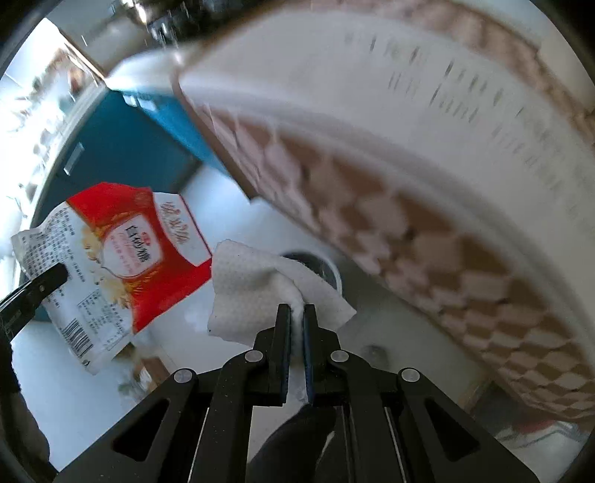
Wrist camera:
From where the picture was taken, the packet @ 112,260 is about 0.151 m away.
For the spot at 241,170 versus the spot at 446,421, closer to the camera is the spot at 446,421.
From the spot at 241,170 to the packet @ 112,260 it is 0.306 m.
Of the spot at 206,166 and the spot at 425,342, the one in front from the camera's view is the spot at 425,342.
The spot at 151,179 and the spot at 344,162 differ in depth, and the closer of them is the spot at 344,162.
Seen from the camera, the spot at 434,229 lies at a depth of 0.150 m.
